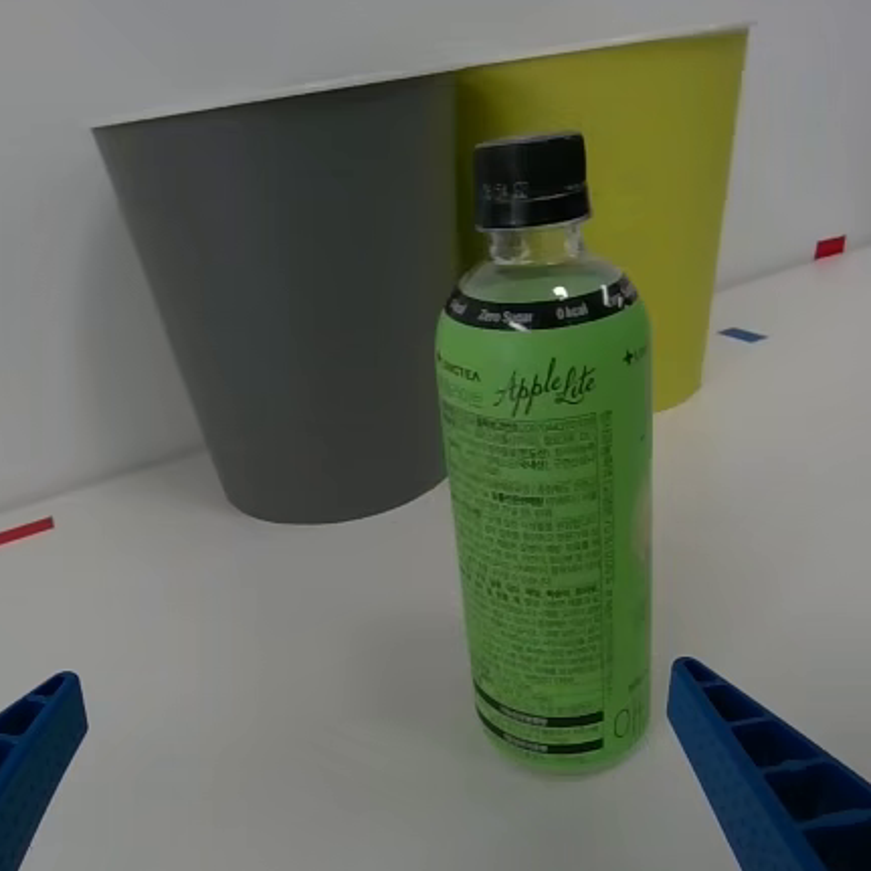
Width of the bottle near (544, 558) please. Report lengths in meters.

Approx. 0.061 m.

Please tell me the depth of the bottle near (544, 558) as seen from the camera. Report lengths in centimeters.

Approx. 23.4 cm.

